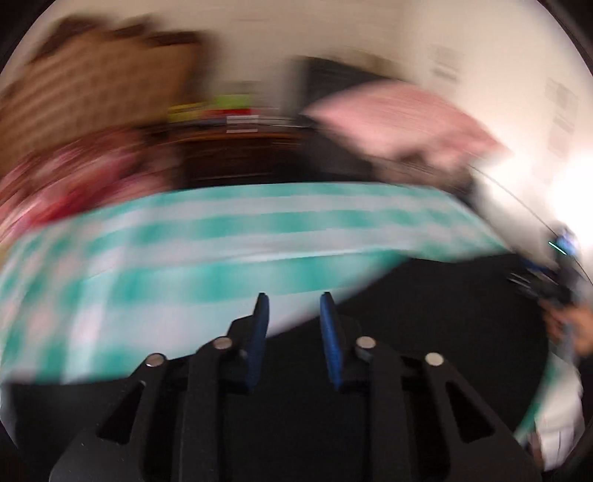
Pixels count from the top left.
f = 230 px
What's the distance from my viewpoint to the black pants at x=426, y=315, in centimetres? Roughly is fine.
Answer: ~21 cm
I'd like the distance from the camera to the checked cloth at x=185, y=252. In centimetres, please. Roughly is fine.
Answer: ~26 cm
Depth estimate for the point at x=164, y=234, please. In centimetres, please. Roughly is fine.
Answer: ~29 cm
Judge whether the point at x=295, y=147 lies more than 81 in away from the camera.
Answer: no
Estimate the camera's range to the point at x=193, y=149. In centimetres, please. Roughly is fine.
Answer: ~84 cm
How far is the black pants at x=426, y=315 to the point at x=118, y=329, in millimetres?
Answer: ~323 mm
